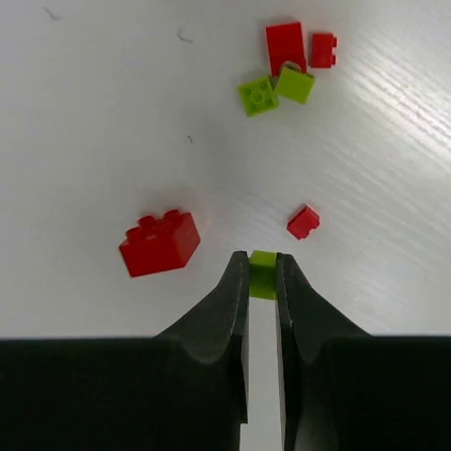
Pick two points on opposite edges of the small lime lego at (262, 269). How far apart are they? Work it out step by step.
True span: about 1.6 cm
Endpoints: (261, 298), (263, 251)
Span in pixels = sqrt((263 - 261)^2 + (298 - 251)^2) = 47 px
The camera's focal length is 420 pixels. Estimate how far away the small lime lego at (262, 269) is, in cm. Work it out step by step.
Distance = focal length * true span / span in pixels = 420 * 1.6 / 47 = 14.3 cm
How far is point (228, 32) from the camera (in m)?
0.203
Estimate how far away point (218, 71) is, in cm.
21.0
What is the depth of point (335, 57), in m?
0.198
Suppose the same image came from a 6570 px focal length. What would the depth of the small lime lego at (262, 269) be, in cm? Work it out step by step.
Distance = focal length * true span / span in pixels = 6570 * 1.6 / 47 = 223.7 cm
